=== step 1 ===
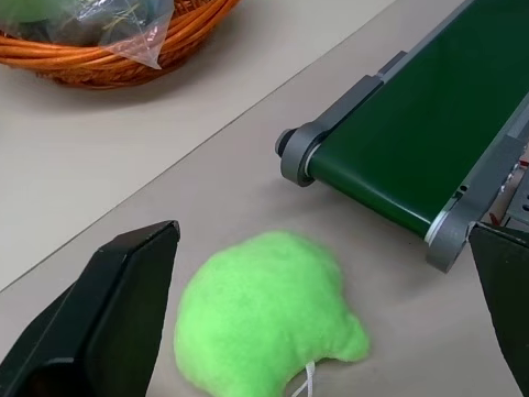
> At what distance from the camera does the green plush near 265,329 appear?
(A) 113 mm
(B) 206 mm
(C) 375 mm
(B)
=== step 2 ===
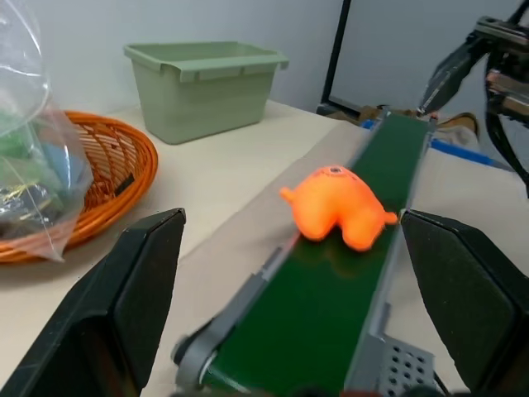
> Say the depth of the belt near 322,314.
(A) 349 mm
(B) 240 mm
(B)
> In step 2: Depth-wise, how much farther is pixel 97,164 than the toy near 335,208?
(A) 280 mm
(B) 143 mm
(B)
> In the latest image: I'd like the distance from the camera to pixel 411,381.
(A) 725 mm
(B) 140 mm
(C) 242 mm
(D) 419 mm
(C)
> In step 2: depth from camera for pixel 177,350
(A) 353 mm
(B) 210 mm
(B)
